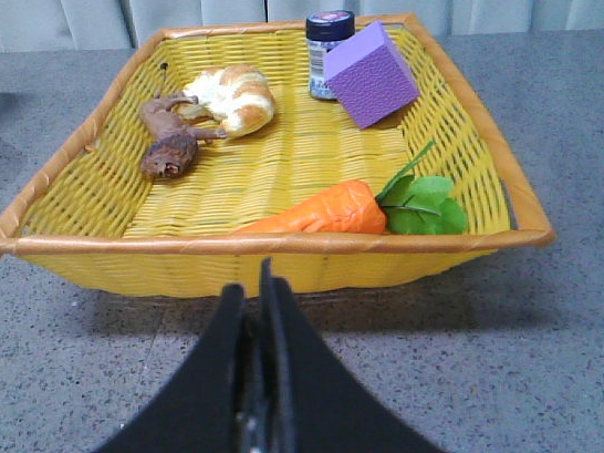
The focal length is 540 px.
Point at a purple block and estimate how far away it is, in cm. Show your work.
Location: (366, 71)
Opposite edges: (345, 41), (391, 112)
Size in the image = sqrt((391 - 345)**2 + (112 - 41)**2) = 85 px
True size ~ 7.7 cm
Distance from the camera = focal length * true size / size in the image = 540 * 7.7 / 85 = 48.9 cm
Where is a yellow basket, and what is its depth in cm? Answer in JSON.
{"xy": [123, 248], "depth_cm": 27.3}
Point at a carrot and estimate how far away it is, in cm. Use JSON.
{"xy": [346, 206], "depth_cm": 32.6}
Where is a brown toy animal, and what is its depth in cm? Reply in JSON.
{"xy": [173, 153], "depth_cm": 44.0}
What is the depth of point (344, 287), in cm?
34.5
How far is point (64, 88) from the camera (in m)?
0.671
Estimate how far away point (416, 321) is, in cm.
31.9
